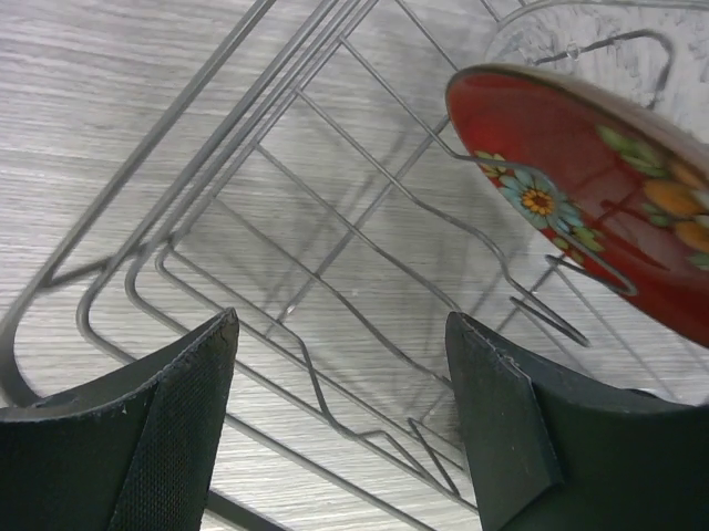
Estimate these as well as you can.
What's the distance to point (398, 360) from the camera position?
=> 26.1 centimetres
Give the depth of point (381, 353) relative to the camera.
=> 25.7 centimetres
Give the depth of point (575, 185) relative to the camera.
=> 14.4 centimetres
